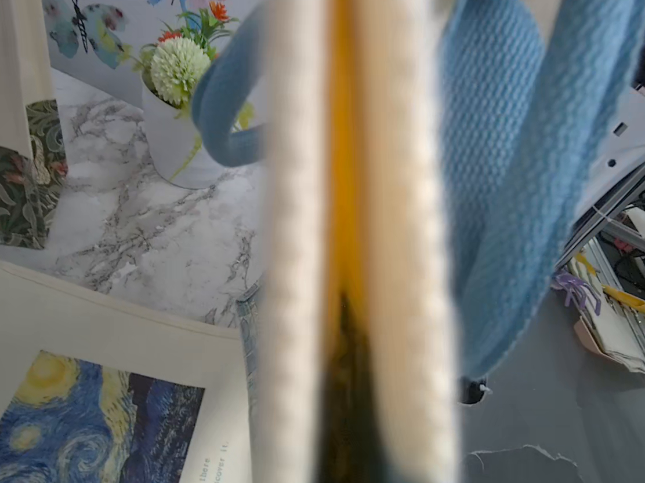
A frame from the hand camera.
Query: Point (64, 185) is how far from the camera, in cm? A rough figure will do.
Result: 49 cm.
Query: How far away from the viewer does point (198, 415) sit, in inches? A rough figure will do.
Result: 14 in.
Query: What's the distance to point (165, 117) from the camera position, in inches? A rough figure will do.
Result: 19 in.
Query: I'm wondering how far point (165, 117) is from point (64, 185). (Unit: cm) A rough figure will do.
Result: 15 cm.
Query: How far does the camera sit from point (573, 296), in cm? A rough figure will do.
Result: 73 cm.
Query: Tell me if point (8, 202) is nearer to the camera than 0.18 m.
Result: No.
